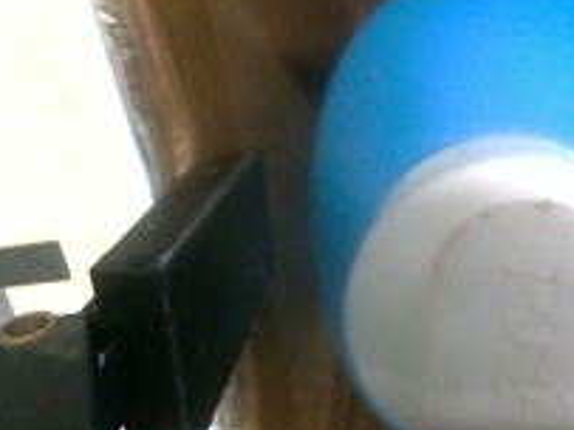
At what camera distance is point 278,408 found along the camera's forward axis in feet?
0.40

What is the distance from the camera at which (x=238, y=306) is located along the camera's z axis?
0.282ft

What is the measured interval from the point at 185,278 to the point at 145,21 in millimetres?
39

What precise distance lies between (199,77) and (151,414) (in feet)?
0.17

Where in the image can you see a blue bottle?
[504, 89]

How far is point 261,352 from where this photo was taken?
100 mm

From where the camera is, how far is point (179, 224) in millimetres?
74

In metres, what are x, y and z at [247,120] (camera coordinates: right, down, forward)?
(-0.007, -0.018, 0.120)

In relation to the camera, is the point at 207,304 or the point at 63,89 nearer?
the point at 207,304

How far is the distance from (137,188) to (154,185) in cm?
22.4

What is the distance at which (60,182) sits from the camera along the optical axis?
0.32m

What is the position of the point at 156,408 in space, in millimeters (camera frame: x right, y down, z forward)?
(-14, 21, 73)

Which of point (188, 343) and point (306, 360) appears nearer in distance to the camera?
point (188, 343)

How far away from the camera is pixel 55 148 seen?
31.3 centimetres

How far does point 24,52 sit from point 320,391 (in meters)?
0.23

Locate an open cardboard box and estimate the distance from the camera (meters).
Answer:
(179,18), 0.098 meters

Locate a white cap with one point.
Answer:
(518, 315)

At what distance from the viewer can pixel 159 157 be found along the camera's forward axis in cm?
8.9

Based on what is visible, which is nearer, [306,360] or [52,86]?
[306,360]

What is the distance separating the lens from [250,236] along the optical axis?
0.09 meters
